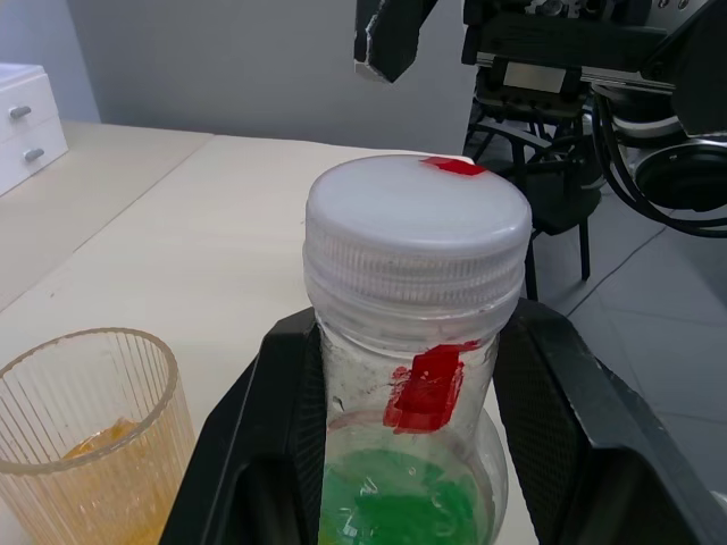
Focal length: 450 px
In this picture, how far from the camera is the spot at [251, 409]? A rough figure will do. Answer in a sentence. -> The distance between the lens and the spot at [251, 409] is 6 cm.
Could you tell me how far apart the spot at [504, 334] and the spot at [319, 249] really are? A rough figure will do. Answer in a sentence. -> The vector from the spot at [504, 334] to the spot at [319, 249] has a length of 4 cm.
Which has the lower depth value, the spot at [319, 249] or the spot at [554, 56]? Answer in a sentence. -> For the spot at [319, 249] versus the spot at [554, 56], closer to the camera is the spot at [319, 249].
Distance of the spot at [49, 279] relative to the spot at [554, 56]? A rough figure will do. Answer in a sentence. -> From the spot at [554, 56] to the spot at [49, 279] it is 40 cm.
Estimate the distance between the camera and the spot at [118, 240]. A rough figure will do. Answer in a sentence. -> The spot at [118, 240] is at a depth of 42 cm.
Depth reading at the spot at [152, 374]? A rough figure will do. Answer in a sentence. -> In this image, the depth of the spot at [152, 374] is roughly 20 cm.
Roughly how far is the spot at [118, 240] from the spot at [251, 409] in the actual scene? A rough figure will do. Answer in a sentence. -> The spot at [251, 409] lies at a distance from the spot at [118, 240] of about 42 cm.
